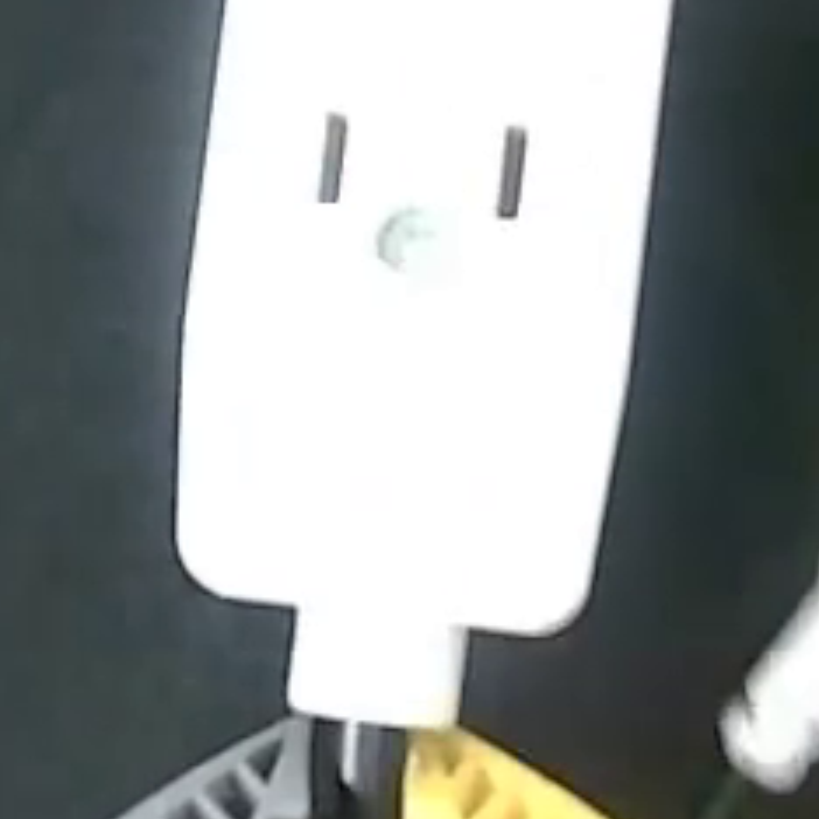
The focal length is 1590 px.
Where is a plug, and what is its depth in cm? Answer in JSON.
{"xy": [442, 47], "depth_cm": 10.8}
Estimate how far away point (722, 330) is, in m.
0.144
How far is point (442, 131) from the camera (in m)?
0.108
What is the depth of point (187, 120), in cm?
14.2
